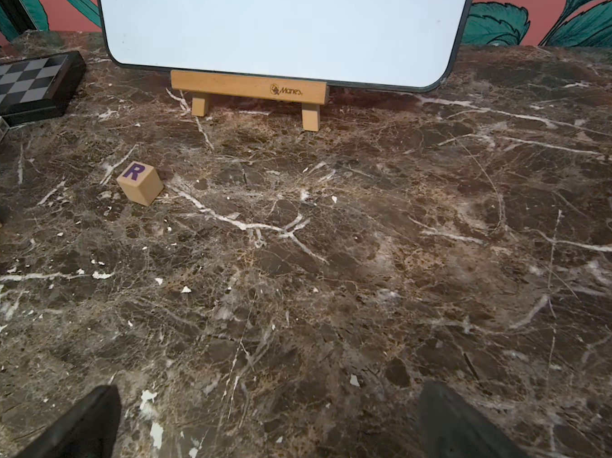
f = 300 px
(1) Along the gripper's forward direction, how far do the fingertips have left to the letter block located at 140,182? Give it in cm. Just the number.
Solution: 23.4
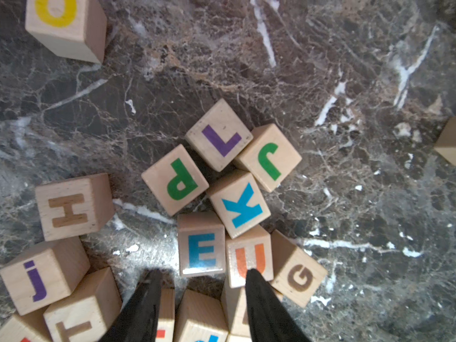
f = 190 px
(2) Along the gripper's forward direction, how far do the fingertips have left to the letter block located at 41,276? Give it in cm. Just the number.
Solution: 0.9
